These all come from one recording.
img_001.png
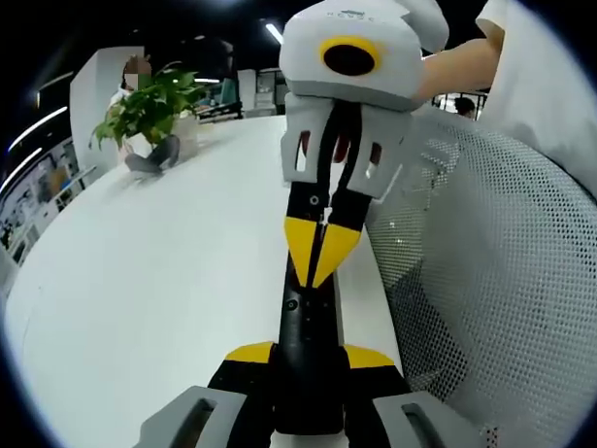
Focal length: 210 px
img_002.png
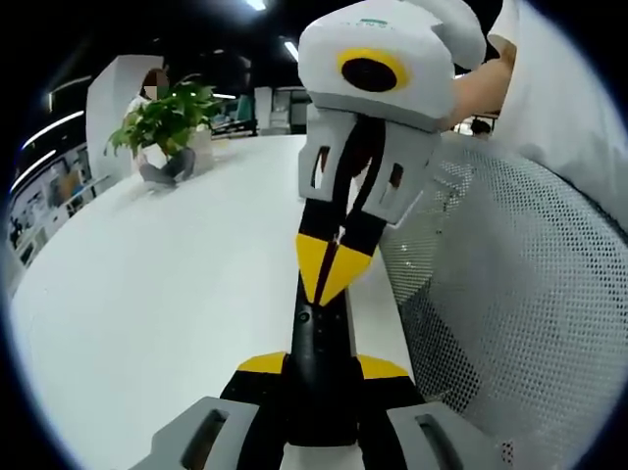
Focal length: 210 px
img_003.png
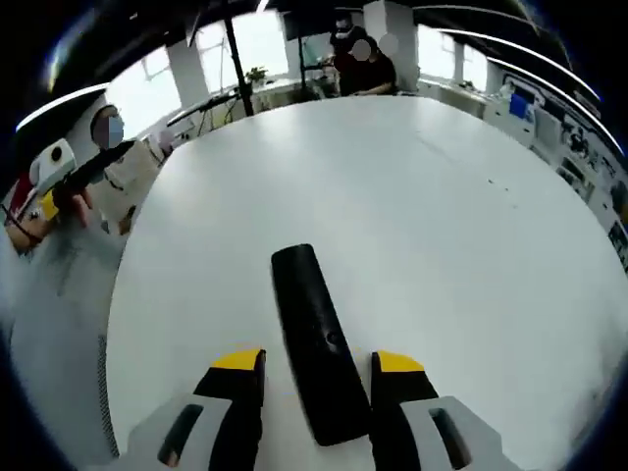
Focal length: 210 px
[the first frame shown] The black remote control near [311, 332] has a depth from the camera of 11.3cm.
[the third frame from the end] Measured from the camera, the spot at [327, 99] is 11.3cm away.
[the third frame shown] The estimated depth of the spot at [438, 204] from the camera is 20.7cm.
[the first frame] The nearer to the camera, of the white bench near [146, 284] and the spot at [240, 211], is the white bench near [146, 284].
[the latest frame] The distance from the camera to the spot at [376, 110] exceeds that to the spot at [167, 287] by 29.5cm.
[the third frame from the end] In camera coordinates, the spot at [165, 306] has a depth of 14.4cm.
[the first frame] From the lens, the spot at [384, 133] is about 10.9cm away.
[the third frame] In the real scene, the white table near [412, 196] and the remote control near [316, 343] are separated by 19.4cm, point to point.
